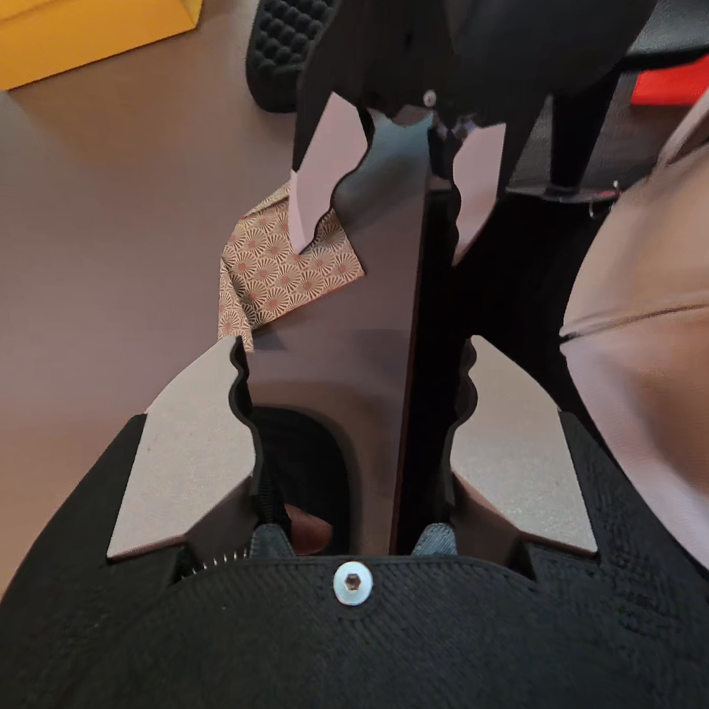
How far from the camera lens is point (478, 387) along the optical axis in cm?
9.4

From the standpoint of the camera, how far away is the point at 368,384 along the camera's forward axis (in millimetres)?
186

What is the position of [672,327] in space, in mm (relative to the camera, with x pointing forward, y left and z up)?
(145, -143, 12)

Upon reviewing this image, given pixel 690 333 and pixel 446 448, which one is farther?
pixel 690 333

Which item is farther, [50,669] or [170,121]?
[170,121]

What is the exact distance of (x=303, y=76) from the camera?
0.147m

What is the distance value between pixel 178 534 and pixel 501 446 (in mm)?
69

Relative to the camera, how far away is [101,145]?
0.317 m

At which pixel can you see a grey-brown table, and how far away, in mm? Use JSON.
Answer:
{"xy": [93, 231], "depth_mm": 284}

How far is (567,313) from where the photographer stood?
0.659 ft

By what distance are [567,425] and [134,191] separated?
1.166 ft

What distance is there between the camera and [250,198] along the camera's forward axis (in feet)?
0.822

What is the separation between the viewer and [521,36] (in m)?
0.073

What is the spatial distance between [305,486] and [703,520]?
0.182 m

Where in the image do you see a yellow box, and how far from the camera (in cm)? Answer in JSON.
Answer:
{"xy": [64, 16], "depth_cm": 32.1}

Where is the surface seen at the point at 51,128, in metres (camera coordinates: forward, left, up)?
(0.347, 0.316, 0.236)

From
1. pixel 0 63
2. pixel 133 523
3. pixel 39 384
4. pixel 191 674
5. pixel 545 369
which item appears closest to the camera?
pixel 191 674

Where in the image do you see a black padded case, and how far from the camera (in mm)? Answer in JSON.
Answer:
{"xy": [287, 33], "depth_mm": 261}

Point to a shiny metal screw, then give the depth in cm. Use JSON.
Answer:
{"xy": [353, 582], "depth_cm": 5.2}

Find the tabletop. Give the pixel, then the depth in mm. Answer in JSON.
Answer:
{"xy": [114, 243], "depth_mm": 272}

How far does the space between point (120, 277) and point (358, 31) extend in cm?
23.5

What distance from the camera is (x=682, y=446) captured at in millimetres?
142
